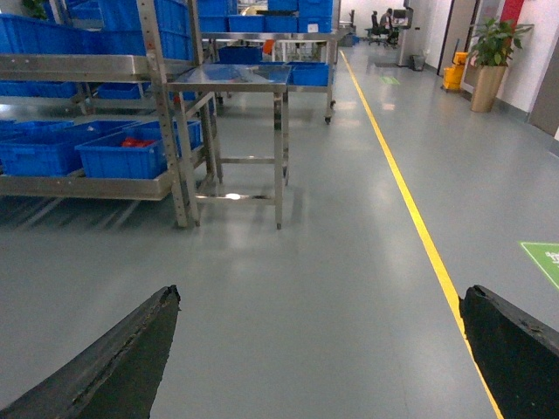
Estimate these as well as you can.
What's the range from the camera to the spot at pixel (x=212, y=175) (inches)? 97.1 in.
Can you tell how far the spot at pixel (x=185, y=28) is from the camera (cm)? 203.8 cm.
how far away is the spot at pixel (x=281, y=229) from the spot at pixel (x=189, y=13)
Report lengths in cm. 132.9 cm.
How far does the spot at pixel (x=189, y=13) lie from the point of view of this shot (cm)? 197.2 cm.
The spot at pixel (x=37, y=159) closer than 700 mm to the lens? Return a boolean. False
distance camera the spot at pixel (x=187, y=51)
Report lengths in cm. 208.7 cm.
